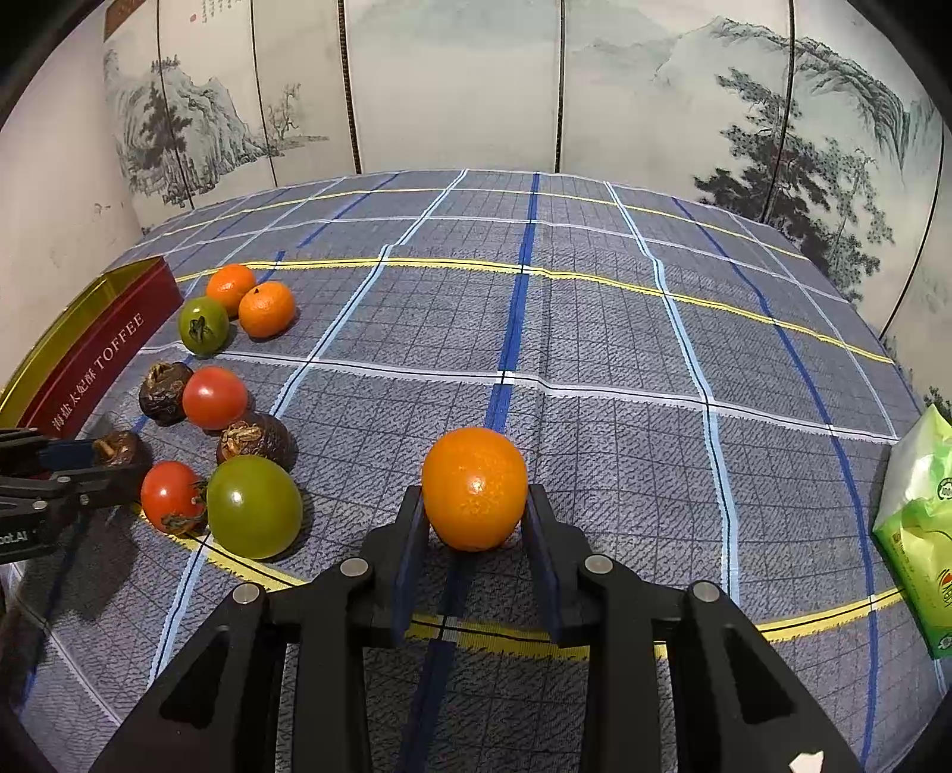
### Depth comparison between the small orange near (232,280) and the orange fruit near (474,473): which is farther?
I think the small orange.

### How wide is the orange fruit near (474,473) where the fingers would close on it (millimetres)?
Looks like 30mm.

